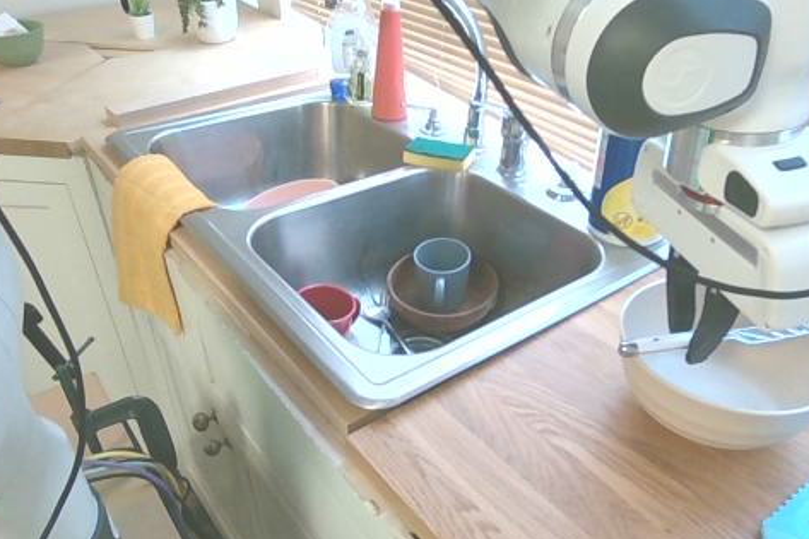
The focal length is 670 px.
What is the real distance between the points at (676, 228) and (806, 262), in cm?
12.8
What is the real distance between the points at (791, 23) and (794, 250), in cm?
13.3
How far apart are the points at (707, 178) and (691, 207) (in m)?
0.066
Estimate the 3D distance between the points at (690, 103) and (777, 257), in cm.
11.7
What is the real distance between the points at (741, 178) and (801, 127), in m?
0.052
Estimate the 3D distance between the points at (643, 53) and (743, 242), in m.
0.172
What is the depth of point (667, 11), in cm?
35.7
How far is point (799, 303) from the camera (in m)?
0.436
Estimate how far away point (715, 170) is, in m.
0.444
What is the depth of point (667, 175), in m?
0.541
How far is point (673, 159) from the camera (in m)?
0.479
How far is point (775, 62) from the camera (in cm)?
39.9
